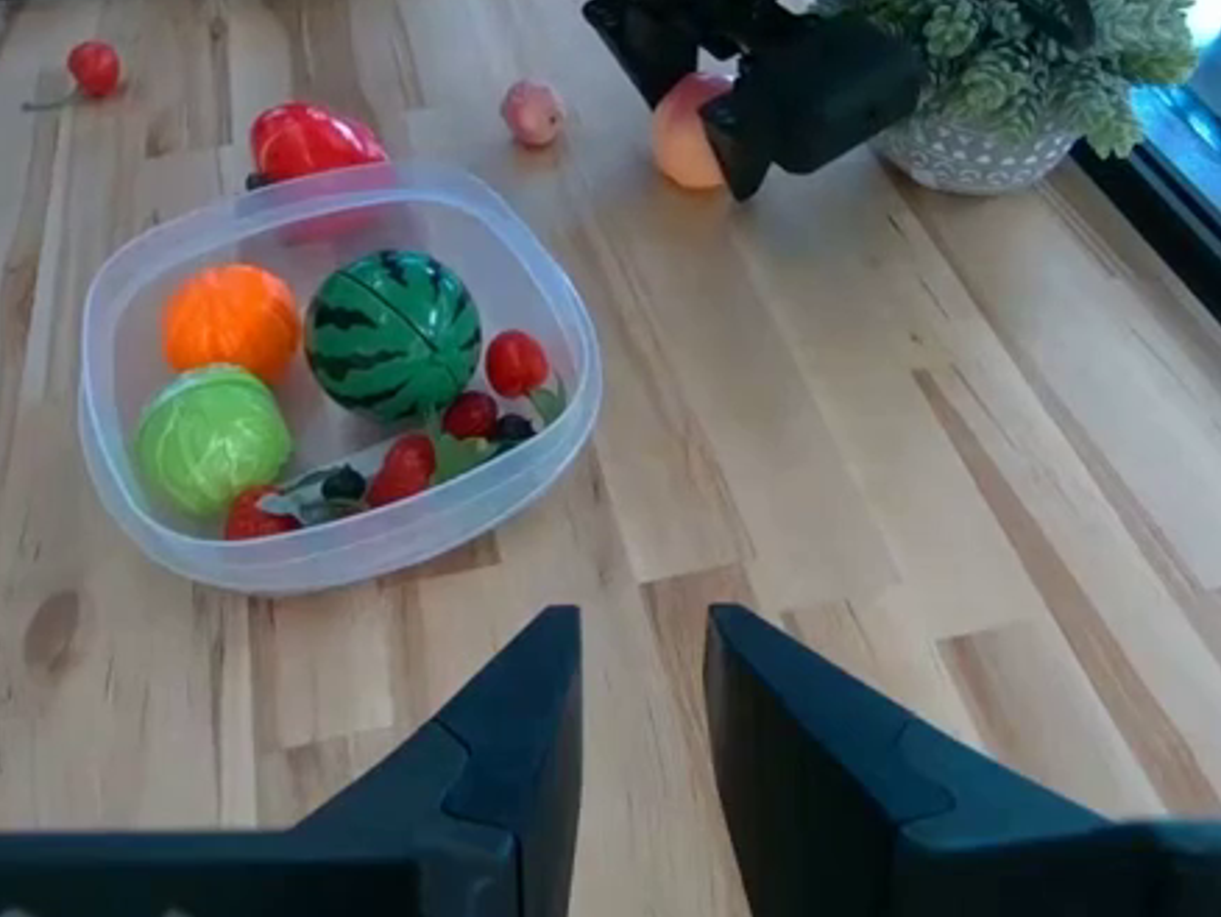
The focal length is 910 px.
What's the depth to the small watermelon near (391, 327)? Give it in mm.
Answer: approximately 300 millimetres
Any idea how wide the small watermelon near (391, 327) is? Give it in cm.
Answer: approximately 5.8 centimetres
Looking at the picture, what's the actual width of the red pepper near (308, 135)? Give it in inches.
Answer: approximately 2.0 inches
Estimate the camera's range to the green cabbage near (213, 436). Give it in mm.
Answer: approximately 294 millimetres
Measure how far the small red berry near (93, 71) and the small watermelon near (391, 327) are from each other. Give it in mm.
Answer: approximately 309 millimetres
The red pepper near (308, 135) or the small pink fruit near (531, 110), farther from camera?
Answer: the small pink fruit
